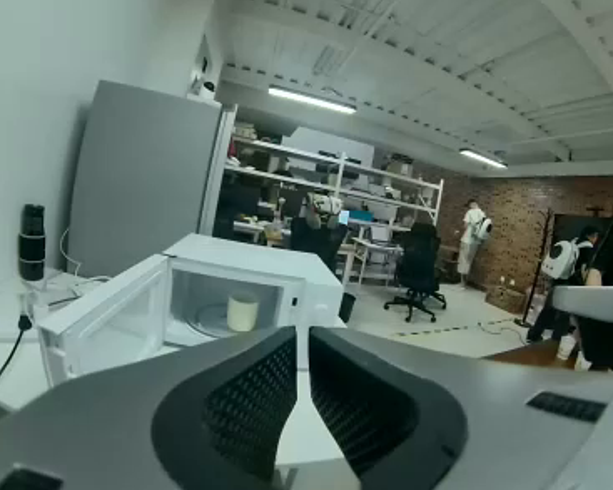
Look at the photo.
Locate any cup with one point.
(x=243, y=311)
